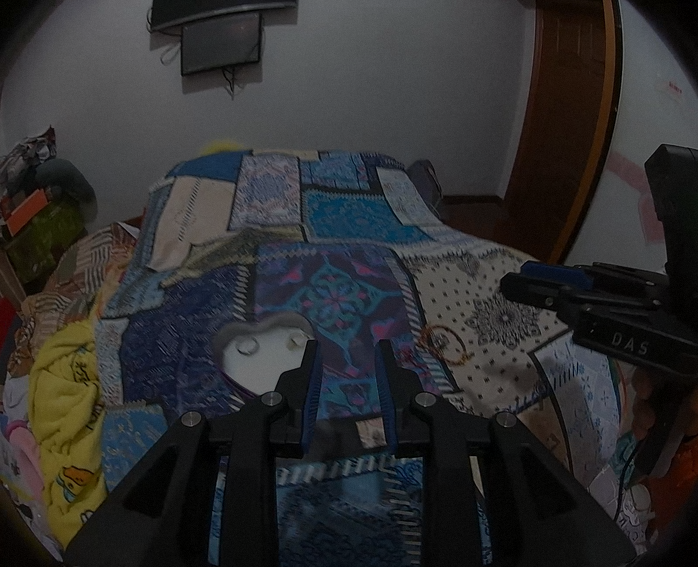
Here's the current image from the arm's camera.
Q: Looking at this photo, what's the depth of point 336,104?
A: 122.4 centimeters.
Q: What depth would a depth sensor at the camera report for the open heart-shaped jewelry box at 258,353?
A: 23.3 centimeters.
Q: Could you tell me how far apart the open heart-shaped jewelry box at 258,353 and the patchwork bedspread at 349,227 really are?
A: 38.9 centimeters.
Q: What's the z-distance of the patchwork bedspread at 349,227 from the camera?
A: 56.6 centimeters.
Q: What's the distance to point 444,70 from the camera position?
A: 120.1 centimeters.
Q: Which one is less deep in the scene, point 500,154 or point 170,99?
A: Point 170,99.
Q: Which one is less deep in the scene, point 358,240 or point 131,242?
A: Point 358,240.
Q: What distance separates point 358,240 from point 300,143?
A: 112.9 centimeters.
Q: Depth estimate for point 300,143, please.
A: 132.5 centimeters.
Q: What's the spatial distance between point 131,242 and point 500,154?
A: 240.4 centimeters.
